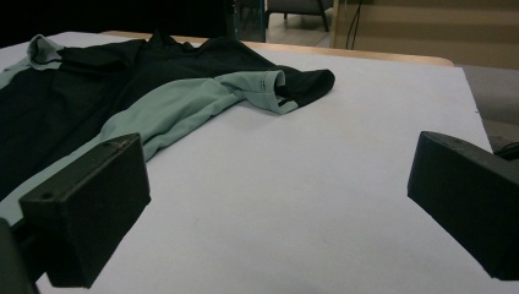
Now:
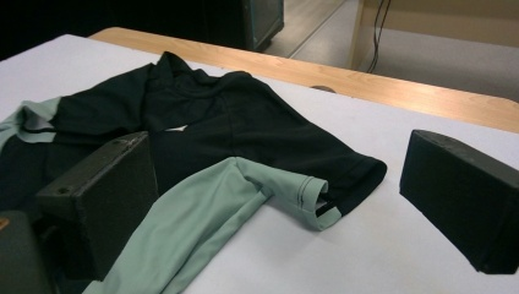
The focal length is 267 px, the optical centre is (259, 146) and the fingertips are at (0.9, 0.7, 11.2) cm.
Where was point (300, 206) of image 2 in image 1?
[263, 91]
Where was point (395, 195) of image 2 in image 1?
[343, 96]
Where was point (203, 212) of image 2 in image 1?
[185, 100]
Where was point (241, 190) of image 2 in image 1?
[217, 91]
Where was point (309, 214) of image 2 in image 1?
[269, 96]
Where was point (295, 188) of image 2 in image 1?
[258, 77]
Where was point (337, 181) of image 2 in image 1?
[296, 88]
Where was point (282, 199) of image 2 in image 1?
[250, 93]
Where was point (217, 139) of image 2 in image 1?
[199, 67]
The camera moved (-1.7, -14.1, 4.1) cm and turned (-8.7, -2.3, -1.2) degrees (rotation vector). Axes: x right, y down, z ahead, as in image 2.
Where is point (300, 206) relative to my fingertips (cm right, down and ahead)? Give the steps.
In image 1: (263, 91)
Lens distortion: small
Corrected for the turn = (263, 91) rotated by (8.7, 2.3, 1.2) degrees = (276, 47)
Parallax in y = 47 - 206 = -159 px
Pixels from centre = 47 - 146 = -99 px
Depth = (focal length * move down - pixels from centre * move ahead) / parallax = (267 * (-14.1) - (-99) * 4.1) / (-159) = (-3764.7 - (-405.9)) / (-159) = -3358.8 / (-159) = 21.1 cm
Right of the camera = (x - centre x) * depth / focal length = (300 - 259) * 21.1 / 267 = 3.2 cm
Down from the camera = (y - centre y) * depth / focal length = (206 - 146) * 21.1 / 267 = 4.7 cm
Offset = (right, down, depth) - fingertips = (3.2, 4.7, 21.1) - (0.9, 0.7, 11.2) = (2.3, 4.0, 9.9) cm
Is that point where the fingertips would close? no
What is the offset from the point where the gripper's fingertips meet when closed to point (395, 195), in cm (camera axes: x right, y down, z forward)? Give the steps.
In image 1: (343, 96)
Lens distortion: small
Corrected for the turn = (343, 96) rotated by (8.7, 2.3, 1.2) degrees = (360, 53)
Parallax in y = 53 - 195 = -142 px
Pixels from centre = 53 - 146 = -93 px
Depth = (focal length * move down - pixels from centre * move ahead) / parallax = (267 * (-14.1) - (-93) * 4.1) / (-142) = (-3764.7 - (-381.3)) / (-142) = -3383.4 / (-142) = 23.8 cm
Right of the camera: about 12.3 cm
Down from the camera: about 4.4 cm
Offset = (right, down, depth) - fingertips = (12.3, 4.4, 23.8) - (0.9, 0.7, 11.2) = (11.4, 3.7, 12.6) cm
Is that point where the fingertips would close? no
